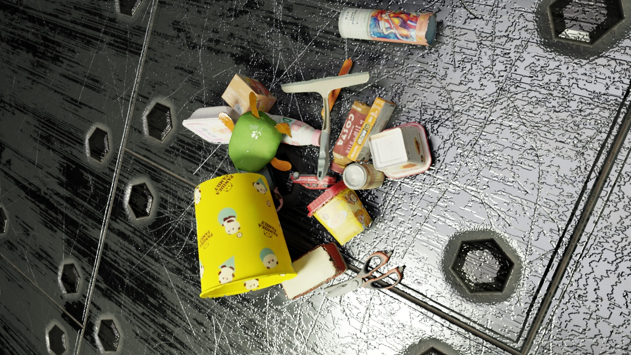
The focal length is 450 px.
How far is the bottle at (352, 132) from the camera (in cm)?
108.4
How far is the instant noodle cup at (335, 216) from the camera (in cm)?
107.7
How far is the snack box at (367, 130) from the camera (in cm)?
104.7
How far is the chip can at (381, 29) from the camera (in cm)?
102.6
